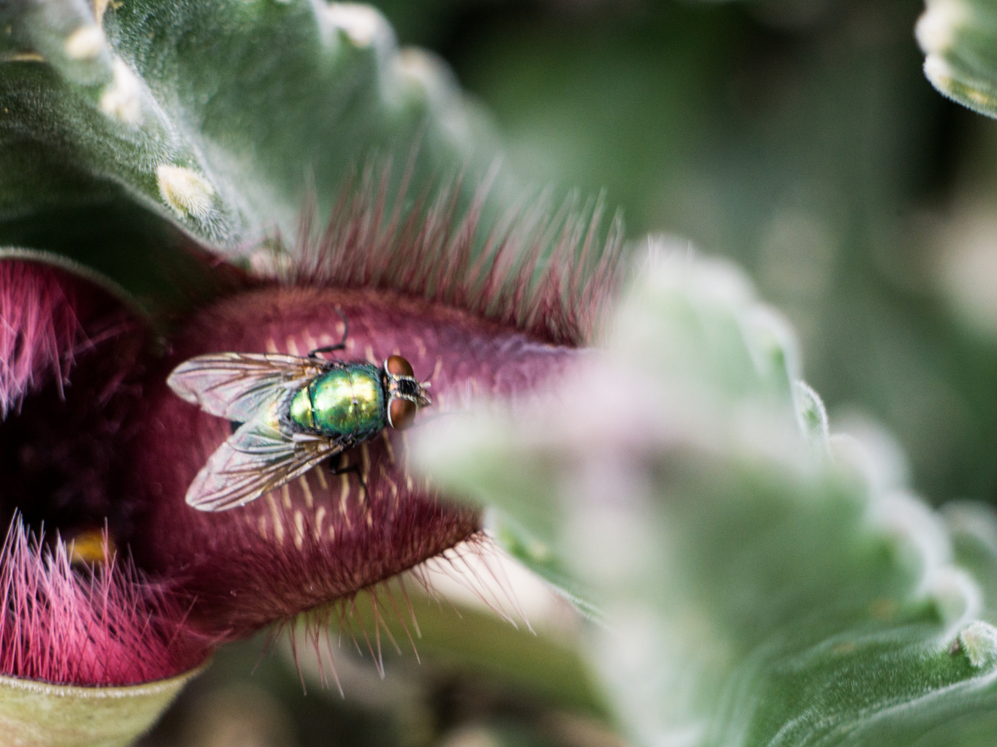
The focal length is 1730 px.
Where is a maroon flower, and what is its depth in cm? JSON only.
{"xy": [385, 316], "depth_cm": 7.2}
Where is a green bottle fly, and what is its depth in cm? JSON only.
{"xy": [341, 403], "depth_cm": 6.8}
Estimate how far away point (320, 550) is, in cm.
6.8
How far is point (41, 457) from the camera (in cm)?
7.3
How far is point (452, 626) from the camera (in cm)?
9.0
